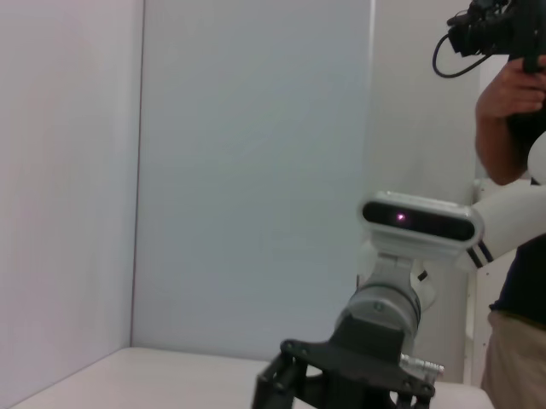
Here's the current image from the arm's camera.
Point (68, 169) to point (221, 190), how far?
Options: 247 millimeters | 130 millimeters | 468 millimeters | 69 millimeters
247 millimeters

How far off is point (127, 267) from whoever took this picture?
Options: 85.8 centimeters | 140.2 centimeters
85.8 centimeters

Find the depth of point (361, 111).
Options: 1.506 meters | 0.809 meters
0.809 meters

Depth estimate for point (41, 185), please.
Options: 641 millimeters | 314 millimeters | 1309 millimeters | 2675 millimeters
641 millimeters

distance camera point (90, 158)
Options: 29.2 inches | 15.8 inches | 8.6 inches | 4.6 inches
29.2 inches

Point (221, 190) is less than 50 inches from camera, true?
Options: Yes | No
Yes

